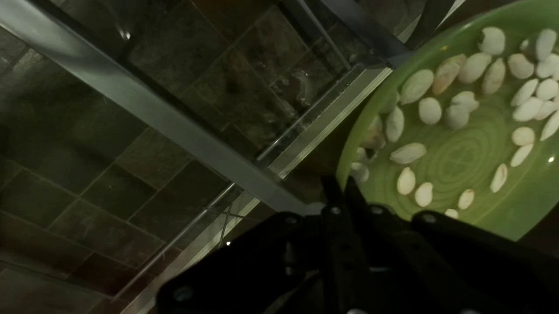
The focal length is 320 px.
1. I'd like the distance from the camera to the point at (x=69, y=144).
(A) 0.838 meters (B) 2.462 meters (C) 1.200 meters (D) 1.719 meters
(A) 0.838 meters
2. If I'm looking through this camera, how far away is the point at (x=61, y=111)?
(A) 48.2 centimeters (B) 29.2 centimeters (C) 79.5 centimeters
(C) 79.5 centimeters
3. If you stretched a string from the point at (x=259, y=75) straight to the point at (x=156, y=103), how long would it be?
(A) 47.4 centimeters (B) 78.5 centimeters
(B) 78.5 centimeters
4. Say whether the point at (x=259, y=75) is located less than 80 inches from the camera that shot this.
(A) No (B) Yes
(B) Yes
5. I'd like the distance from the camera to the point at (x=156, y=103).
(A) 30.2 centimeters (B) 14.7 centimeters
(B) 14.7 centimeters
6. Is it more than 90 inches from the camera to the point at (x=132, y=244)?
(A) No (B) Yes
(A) No
